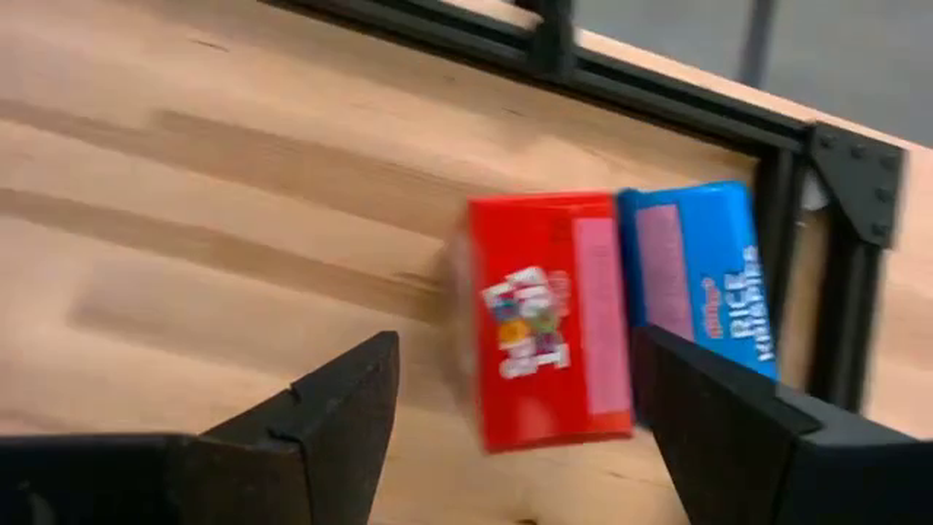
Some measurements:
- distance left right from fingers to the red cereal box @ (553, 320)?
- 10 mm to the right
